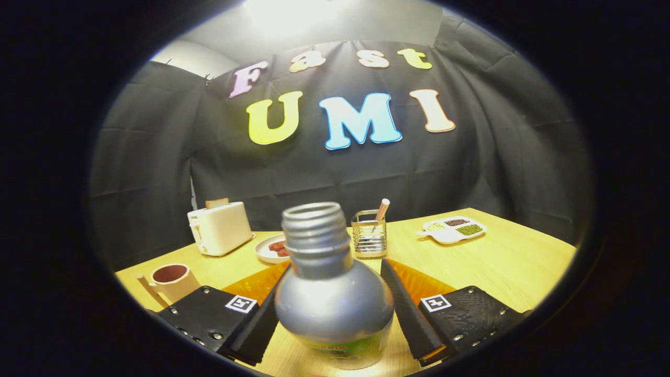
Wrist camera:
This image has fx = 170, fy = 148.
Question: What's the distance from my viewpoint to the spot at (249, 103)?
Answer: 72.1cm

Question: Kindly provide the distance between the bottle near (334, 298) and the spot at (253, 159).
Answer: 81.3cm

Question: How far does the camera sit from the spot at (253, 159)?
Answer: 72.6cm

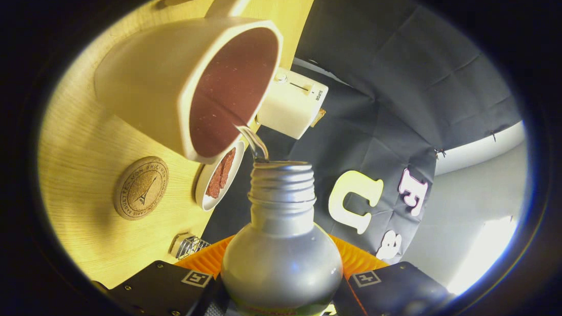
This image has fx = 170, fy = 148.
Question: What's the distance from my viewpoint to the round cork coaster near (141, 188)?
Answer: 11.8cm

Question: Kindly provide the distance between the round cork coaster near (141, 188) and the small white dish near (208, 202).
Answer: 22.6cm

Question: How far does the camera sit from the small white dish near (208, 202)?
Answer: 32.9cm

